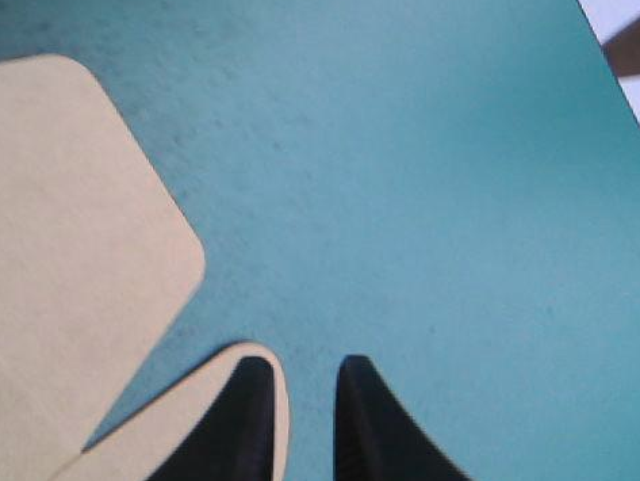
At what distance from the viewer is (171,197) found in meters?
0.313

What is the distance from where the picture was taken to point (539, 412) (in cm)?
42.6

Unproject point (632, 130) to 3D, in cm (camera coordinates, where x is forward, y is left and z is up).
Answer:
(46.5, -21.2, 7.5)

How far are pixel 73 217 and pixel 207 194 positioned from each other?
63mm

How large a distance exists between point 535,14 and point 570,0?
0.033 meters

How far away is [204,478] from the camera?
80 mm

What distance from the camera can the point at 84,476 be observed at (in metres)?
0.299

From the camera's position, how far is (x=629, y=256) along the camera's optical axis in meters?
0.465

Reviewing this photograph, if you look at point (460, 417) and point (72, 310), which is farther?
point (460, 417)

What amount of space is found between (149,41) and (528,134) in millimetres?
238

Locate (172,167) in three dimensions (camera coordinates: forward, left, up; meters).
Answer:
(0.312, 0.070, 0.034)

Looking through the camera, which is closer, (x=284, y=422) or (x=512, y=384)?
(x=284, y=422)

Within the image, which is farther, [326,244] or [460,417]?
[460,417]

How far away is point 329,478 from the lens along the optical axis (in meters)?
0.358

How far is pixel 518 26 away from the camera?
0.414 metres

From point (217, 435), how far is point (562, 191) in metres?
0.386

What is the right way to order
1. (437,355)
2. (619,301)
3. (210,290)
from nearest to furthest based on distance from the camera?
(210,290) < (437,355) < (619,301)

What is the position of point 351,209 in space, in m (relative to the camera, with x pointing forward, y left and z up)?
(0.359, -0.017, 0.017)

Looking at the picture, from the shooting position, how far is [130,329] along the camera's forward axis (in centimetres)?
30.6

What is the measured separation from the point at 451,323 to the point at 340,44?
170 mm

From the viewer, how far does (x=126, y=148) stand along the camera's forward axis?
30.2 centimetres

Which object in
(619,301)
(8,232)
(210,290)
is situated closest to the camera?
(8,232)

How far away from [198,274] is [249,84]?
0.097 m
